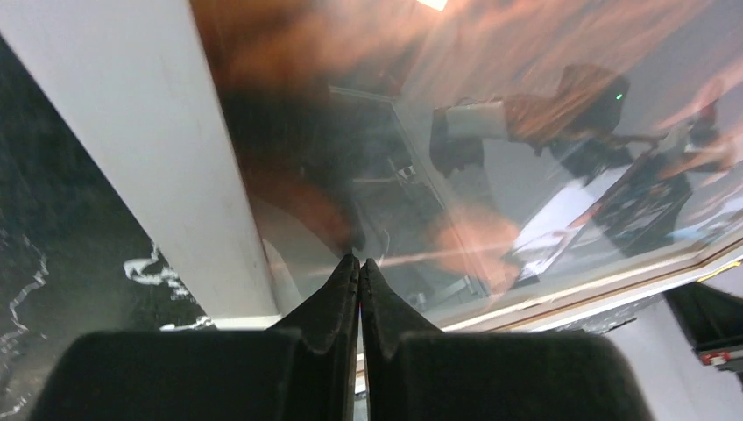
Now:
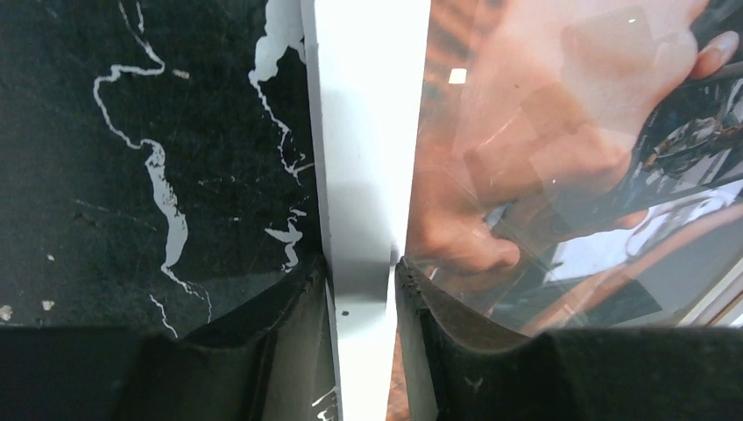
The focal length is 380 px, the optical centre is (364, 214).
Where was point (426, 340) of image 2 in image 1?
on the gripper
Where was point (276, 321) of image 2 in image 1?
on the gripper
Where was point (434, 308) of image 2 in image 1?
on the gripper
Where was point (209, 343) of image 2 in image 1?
on the gripper
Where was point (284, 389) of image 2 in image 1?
on the gripper
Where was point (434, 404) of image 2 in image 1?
on the gripper
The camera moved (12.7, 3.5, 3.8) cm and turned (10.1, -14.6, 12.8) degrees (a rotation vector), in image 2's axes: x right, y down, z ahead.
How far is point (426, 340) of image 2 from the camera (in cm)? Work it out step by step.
Same point in image 1: it moves with the camera, so can't triangulate
Estimated depth ≈ 6.9 cm
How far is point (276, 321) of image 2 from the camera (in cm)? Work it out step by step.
Same point in image 1: it moves with the camera, so can't triangulate
Estimated depth ≈ 8.1 cm
